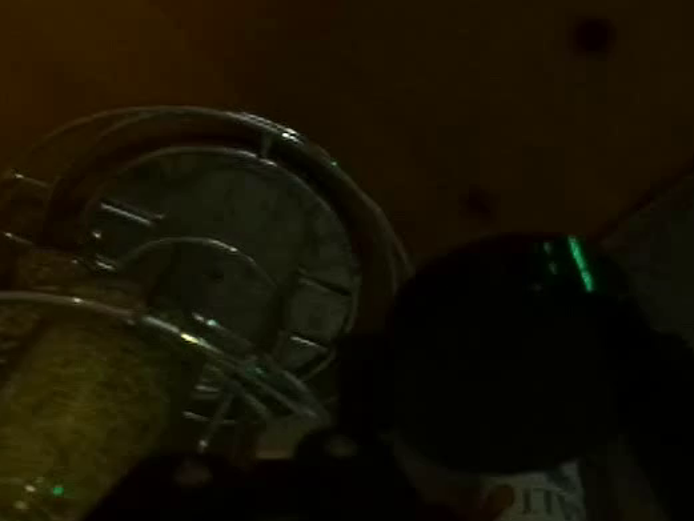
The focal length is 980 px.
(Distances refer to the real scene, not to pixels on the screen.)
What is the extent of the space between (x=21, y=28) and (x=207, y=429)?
0.699 ft

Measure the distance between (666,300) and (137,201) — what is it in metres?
0.214

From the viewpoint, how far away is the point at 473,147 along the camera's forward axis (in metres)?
0.375

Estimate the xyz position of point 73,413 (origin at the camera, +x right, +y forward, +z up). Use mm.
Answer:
(-55, 195, -31)

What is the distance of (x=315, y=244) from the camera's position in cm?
39.5

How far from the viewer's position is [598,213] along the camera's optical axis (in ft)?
1.257

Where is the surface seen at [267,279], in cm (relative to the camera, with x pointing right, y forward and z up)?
(-3.3, 40.4, -0.8)

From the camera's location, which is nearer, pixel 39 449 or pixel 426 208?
pixel 39 449

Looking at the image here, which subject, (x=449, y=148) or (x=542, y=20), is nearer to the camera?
(x=542, y=20)

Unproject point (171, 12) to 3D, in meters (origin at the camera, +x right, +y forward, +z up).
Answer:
(-0.065, 0.361, 0.091)

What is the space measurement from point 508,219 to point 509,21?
7.9 cm

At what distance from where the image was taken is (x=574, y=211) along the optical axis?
0.384 metres

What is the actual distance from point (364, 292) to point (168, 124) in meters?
0.105

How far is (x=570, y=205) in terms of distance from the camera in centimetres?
38.3

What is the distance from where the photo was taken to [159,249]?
0.401 metres

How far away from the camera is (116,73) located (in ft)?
1.230

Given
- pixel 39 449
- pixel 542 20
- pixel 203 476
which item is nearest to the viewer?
pixel 203 476

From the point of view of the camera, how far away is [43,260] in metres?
0.387

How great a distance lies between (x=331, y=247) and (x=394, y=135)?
0.174 feet

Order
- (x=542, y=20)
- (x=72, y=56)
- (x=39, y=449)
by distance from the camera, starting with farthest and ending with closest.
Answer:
(x=72, y=56), (x=542, y=20), (x=39, y=449)

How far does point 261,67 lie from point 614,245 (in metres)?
0.152

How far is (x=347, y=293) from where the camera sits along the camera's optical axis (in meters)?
0.406

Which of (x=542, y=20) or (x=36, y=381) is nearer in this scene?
(x=36, y=381)
